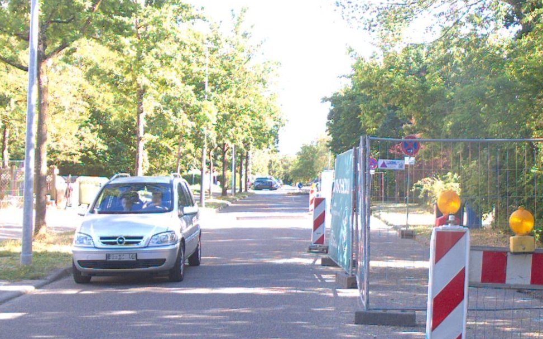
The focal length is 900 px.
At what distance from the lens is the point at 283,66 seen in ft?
260

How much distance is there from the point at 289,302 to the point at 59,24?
42.8ft

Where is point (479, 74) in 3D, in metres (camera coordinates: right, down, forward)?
(4.38, -1.90, 18.74)

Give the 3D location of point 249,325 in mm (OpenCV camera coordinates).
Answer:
(-227, 1592, 9628)

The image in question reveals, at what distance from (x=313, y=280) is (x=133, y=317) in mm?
4285

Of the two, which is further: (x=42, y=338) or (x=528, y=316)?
(x=528, y=316)

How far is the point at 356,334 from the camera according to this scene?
30.2 feet

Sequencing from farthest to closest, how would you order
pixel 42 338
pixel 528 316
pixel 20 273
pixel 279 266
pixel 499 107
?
pixel 499 107, pixel 279 266, pixel 20 273, pixel 528 316, pixel 42 338

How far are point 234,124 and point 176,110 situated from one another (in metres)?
12.7

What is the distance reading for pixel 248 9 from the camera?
78765mm

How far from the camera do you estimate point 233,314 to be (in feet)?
34.5

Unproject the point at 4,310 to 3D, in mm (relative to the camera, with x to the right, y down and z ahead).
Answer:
(-3267, 1655, 11285)

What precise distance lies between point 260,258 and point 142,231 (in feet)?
14.8

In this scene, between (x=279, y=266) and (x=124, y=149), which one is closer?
(x=279, y=266)

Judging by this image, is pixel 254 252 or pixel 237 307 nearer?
pixel 237 307

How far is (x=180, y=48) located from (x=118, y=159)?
32.2 m

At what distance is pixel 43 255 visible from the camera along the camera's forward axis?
1759 centimetres

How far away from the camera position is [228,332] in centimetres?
928

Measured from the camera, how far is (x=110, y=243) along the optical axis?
14.0 meters

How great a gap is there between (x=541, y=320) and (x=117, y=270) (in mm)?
6658

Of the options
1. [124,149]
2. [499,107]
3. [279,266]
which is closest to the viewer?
[279,266]

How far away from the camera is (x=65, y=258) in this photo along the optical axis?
17.2 metres

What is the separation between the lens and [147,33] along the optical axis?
31233 mm
